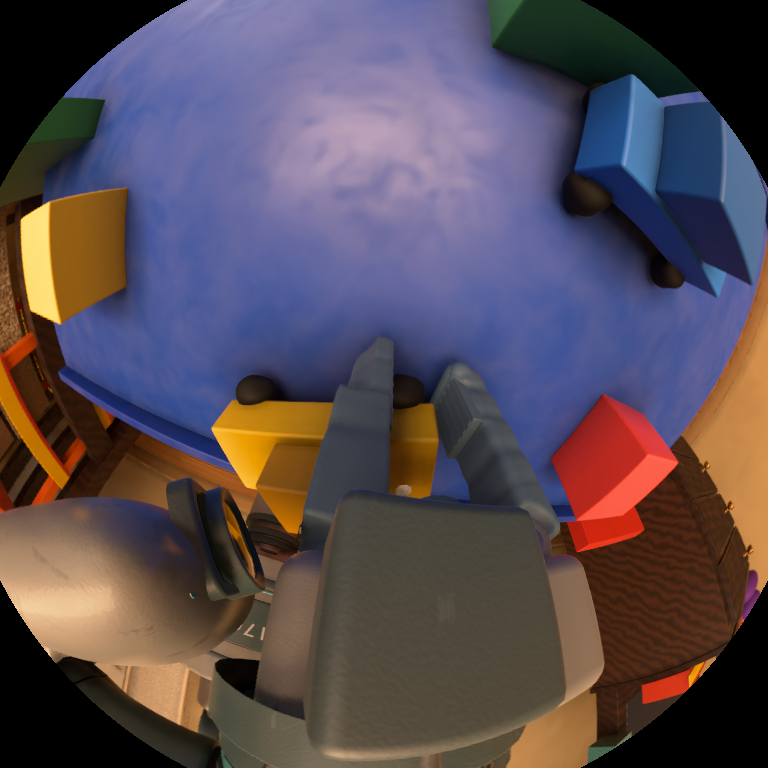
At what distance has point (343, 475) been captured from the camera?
0.206 feet

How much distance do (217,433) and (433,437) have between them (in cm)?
12.2

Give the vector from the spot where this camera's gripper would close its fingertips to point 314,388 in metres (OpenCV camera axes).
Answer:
(-0.048, 0.014, 0.019)

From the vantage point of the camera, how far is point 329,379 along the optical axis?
165 mm

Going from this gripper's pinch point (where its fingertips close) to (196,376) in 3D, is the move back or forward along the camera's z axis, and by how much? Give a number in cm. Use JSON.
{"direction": "forward", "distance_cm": 1.9}

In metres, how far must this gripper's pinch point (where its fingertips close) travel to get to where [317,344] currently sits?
0.043

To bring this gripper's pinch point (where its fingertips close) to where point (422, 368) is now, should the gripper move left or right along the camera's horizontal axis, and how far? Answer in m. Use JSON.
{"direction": "right", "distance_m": 0.022}

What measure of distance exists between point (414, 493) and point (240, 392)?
0.122 m

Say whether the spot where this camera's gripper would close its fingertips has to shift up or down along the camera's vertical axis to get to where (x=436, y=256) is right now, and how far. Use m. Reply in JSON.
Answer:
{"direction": "up", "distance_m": 0.053}

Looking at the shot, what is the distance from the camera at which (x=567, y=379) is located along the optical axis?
6.10 inches

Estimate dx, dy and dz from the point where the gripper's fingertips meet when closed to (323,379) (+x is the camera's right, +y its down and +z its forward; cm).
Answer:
(-4.1, 0.8, 1.5)

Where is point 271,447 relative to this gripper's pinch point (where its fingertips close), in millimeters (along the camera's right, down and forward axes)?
(-64, 46, -20)

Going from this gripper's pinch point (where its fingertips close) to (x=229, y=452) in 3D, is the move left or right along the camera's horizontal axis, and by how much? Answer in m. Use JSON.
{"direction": "left", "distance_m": 0.098}

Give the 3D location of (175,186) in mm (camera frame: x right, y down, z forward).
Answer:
(-128, -121, 89)

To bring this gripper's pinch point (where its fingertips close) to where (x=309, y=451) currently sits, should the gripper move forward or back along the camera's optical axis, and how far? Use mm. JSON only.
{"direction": "back", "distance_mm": 29}

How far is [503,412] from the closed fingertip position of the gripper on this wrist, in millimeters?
93

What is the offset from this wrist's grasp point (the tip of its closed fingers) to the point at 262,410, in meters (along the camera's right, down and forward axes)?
(-0.074, 0.027, -0.008)

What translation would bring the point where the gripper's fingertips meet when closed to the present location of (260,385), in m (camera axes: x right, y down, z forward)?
(-0.078, 0.012, -0.002)

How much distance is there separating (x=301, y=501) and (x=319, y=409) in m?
0.053

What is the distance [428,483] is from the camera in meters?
0.138
